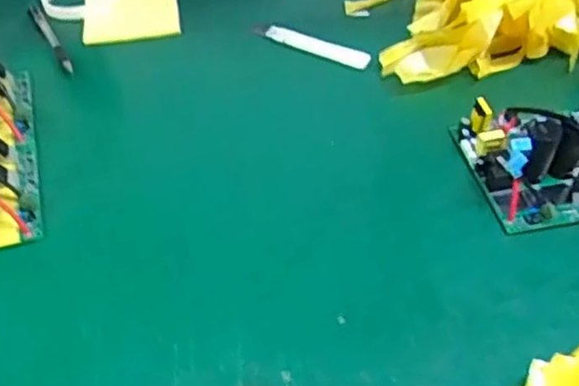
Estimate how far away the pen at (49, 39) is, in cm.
71.5
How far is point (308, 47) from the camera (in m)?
0.70
